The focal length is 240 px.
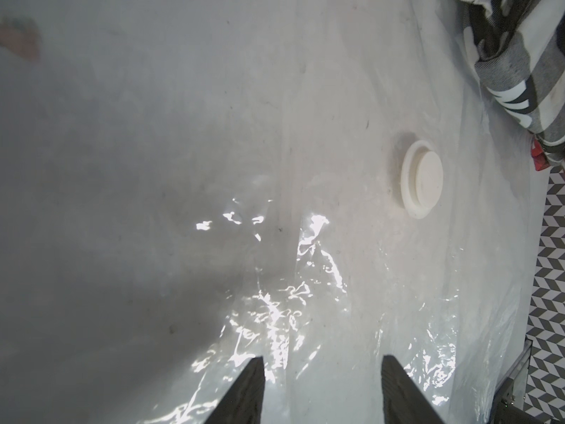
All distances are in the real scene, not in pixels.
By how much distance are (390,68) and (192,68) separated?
0.14m

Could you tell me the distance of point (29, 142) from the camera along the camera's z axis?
0.07 m

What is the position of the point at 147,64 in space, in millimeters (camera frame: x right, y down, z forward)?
(-48, -49, 86)

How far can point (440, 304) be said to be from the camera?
0.796 ft

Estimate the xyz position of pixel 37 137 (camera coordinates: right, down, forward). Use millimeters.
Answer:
(-71, -20, 73)

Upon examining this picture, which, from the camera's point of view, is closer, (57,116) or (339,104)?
(57,116)

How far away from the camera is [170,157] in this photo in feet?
0.30

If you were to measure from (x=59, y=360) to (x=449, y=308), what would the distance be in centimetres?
31.9

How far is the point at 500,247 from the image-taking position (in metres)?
0.35

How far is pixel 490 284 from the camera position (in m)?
0.34

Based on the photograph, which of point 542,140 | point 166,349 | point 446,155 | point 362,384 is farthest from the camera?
point 542,140

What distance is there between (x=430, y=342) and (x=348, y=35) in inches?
10.60

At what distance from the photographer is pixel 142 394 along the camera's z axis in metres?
0.10

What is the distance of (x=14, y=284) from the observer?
0.07 metres

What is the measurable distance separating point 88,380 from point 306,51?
0.16 meters

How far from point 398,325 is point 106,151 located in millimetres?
227

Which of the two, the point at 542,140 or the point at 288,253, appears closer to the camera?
the point at 288,253

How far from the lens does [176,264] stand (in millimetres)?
98

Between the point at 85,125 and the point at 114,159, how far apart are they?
0.038 ft

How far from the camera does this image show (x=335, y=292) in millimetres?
152

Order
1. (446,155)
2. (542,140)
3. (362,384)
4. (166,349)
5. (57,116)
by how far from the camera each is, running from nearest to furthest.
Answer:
1. (57,116)
2. (166,349)
3. (362,384)
4. (446,155)
5. (542,140)

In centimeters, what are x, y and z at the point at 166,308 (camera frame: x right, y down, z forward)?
(-4.6, 3.6, 9.7)
